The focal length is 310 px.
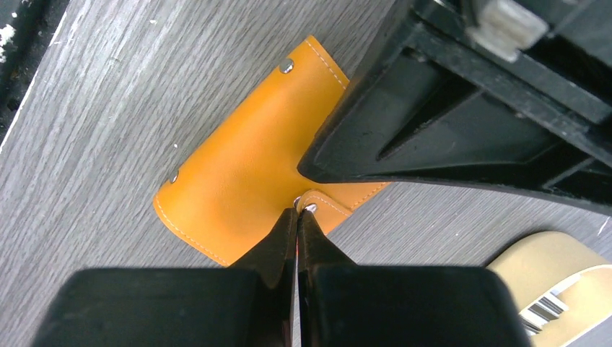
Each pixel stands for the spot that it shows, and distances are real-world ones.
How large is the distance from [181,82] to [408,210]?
152 millimetres

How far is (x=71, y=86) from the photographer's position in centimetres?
12.5

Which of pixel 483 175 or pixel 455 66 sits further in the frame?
pixel 483 175

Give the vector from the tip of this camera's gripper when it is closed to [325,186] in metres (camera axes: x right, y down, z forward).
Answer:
(0.014, -0.013, 0.002)

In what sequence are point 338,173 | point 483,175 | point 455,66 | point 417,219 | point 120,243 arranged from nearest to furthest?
point 455,66 < point 483,175 < point 338,173 < point 120,243 < point 417,219

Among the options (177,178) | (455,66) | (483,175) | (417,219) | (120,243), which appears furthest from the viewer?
(417,219)

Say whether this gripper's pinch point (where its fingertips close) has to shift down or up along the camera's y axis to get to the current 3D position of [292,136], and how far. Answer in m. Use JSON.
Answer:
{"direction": "up", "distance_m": 0.036}

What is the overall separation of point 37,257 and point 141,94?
10.8 cm

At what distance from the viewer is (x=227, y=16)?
124mm

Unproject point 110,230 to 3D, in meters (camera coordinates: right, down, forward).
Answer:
(-0.101, 0.028, 0.163)

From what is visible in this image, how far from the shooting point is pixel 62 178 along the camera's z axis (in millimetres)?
143

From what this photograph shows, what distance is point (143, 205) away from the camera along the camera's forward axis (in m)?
0.159

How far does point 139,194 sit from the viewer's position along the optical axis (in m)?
0.156

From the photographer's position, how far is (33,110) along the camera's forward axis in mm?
126

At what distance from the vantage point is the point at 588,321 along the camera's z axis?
0.257 metres

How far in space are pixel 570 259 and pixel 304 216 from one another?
8.00 inches

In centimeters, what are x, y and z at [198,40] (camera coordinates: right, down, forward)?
(-4.2, -5.6, 12.6)

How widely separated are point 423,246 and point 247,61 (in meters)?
0.173

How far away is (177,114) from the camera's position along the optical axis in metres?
0.140

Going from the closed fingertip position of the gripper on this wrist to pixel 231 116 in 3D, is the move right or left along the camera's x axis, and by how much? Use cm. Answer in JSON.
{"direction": "left", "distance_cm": 2.9}

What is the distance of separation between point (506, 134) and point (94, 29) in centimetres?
14.7

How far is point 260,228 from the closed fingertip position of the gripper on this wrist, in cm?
2.1

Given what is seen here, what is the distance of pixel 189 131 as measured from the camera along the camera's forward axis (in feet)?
0.475

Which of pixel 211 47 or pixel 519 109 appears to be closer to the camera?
pixel 519 109

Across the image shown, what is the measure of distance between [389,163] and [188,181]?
88mm

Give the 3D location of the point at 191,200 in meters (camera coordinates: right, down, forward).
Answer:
(-0.051, 0.011, 0.143)
